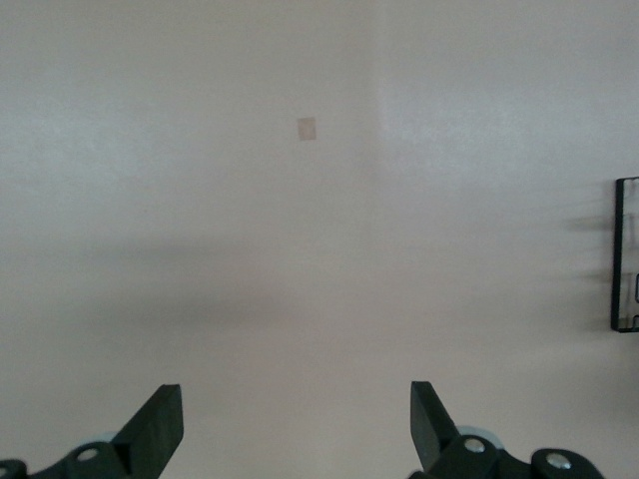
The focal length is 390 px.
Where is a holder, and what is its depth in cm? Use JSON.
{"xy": [623, 255], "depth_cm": 55.5}
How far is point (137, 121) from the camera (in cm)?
52.3
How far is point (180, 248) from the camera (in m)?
0.549
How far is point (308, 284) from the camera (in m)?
0.558
